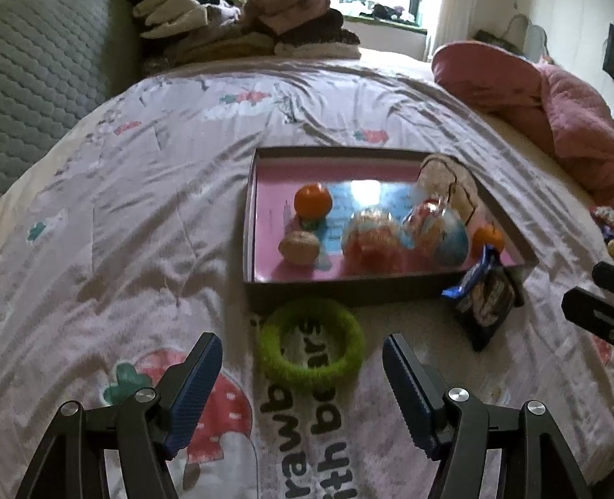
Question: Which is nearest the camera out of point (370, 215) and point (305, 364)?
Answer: point (305, 364)

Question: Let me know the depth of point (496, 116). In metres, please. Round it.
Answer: 0.70

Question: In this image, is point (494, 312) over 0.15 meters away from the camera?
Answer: Yes

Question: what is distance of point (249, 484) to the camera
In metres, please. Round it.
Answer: 0.13

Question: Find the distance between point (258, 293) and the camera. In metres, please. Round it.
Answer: 0.21

